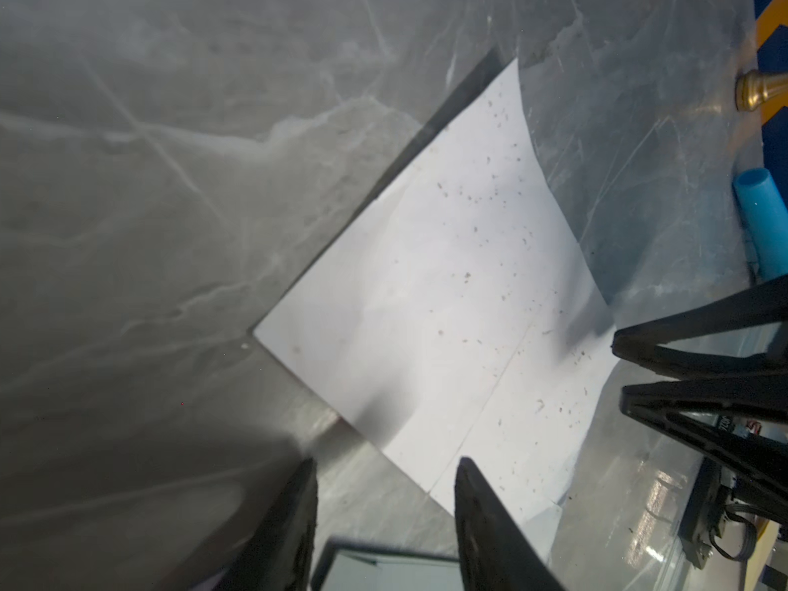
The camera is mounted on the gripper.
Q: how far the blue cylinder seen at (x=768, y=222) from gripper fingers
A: 41.0 cm
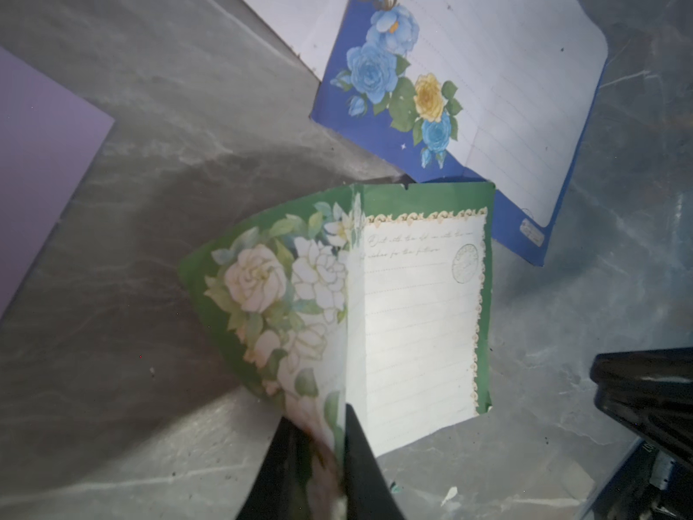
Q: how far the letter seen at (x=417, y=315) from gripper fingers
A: 7.3 cm
